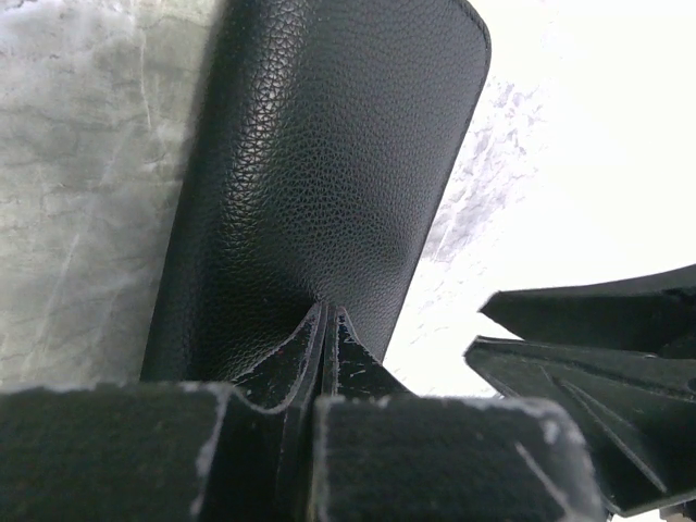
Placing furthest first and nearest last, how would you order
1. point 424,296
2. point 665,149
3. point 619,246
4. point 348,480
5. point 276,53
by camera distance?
point 619,246 > point 665,149 > point 424,296 > point 276,53 > point 348,480

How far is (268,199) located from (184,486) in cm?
10.9

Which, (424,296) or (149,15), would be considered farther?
(424,296)

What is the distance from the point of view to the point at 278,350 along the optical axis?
0.101 m

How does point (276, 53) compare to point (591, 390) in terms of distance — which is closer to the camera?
point (276, 53)

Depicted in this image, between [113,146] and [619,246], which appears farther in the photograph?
[619,246]

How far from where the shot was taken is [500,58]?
233mm

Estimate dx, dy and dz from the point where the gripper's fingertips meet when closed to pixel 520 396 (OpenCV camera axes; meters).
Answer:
(0.077, 0.036, 0.023)

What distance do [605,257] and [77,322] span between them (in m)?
0.681

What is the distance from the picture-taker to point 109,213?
113mm

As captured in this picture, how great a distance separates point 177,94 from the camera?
115 mm

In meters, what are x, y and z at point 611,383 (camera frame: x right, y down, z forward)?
(0.091, 0.041, 0.144)

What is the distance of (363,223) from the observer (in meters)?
0.170

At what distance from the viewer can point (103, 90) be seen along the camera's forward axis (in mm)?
102

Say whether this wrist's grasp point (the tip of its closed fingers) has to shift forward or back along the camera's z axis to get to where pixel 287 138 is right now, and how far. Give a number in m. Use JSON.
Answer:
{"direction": "back", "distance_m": 0.018}

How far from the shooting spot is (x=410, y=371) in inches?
11.66

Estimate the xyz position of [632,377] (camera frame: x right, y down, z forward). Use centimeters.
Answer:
(9.4, 3.8, 13.9)

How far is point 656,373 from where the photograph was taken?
0.136 meters

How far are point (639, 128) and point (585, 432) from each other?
566 mm

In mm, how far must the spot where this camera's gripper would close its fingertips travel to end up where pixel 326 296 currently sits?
18

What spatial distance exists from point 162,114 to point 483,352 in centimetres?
14.3

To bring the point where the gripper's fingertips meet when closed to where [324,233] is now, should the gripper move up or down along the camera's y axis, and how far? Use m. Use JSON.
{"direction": "up", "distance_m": 0.029}

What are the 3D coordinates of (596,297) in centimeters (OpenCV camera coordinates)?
(10.4, 1.4, 17.6)

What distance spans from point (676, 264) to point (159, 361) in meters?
0.667

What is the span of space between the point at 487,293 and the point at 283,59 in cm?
28.4

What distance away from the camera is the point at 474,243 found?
0.975ft

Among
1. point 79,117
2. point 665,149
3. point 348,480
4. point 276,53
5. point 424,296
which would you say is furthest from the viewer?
point 665,149
